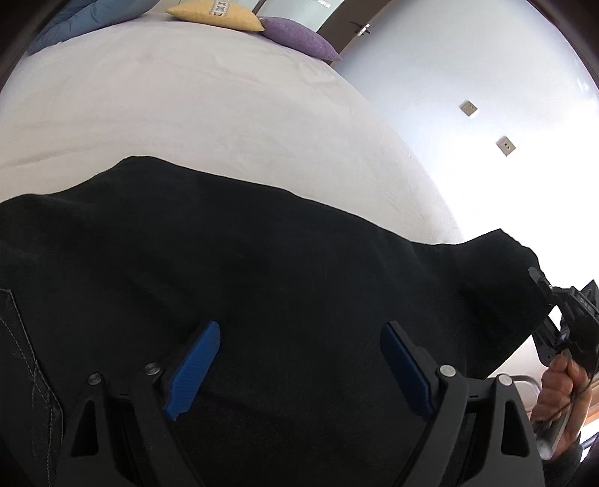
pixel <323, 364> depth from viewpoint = 0.128 m
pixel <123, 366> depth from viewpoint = 0.077 m
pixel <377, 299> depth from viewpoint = 0.171 m
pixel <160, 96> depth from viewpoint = 0.170 m
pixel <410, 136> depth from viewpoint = 1.253 m
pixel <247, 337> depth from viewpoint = 0.119 m
